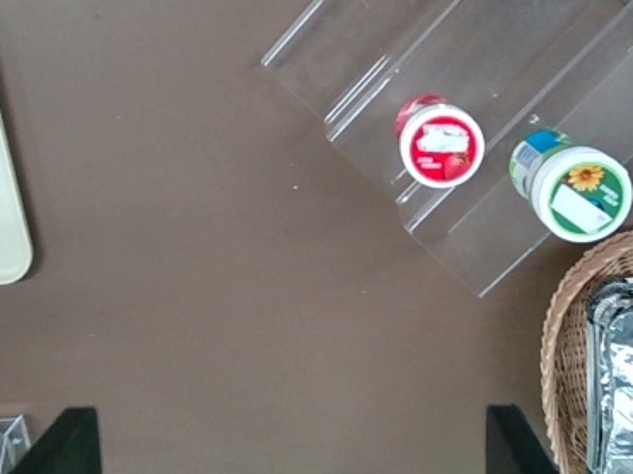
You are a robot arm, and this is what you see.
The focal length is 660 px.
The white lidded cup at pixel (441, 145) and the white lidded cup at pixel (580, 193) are 97 millimeters apart.
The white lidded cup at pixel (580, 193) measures 52 millimeters across.
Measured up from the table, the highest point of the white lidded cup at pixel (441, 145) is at 167 millimeters.
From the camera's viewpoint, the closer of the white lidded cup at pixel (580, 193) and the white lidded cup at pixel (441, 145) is the white lidded cup at pixel (580, 193).
